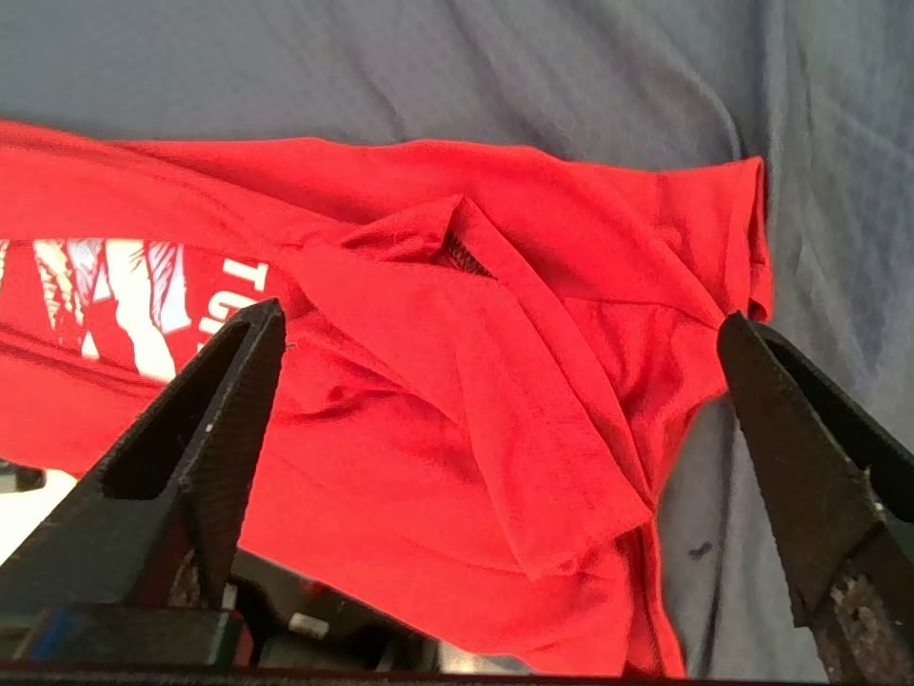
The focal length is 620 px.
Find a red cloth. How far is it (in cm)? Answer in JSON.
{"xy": [509, 282], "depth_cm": 23.3}
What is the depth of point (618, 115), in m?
0.253
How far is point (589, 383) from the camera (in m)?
0.217
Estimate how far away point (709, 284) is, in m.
0.215
